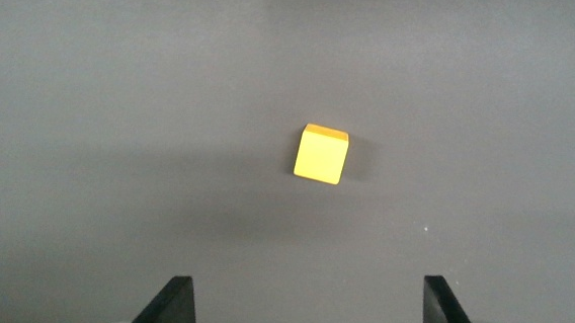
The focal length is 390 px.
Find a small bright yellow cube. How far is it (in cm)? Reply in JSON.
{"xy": [325, 145], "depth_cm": 40.8}
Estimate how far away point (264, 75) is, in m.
0.445
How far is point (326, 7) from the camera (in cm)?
42.7
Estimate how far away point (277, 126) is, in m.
0.457
